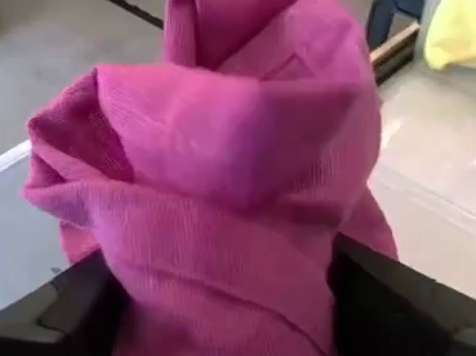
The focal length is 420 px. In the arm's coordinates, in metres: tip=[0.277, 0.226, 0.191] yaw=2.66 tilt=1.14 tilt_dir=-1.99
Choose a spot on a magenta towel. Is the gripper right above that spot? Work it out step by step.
Magenta towel: at (203, 159)
Going straight down, the gripper lands at: (235, 250)
Gap right in the image ≈ -0.004 m
Gap up in the image ≈ -0.012 m (measured in the arm's xy plane; from this camera angle, the point appears above the landing spot)
Image right, in the arm's axes = (cos(yaw), sin(yaw)) = (cos(2.66), sin(2.66)) = (-0.886, 0.463)
Image up, in the arm's axes = (-sin(yaw), cos(yaw)) = (-0.463, -0.886)
Move = gap right · image right + gap up · image up = -0.004 · (-0.886, 0.463) + (-0.012) · (-0.463, -0.886) = (0.009, 0.009) m
New position = tip + move = (0.277, 0.226) + (0.009, 0.009) = (0.286, 0.235) m
Distance to move = √(0.009² + 0.009²) = 0.013 m
Lined up (within 0.02 m)? 0.013 < 0.02, so yes
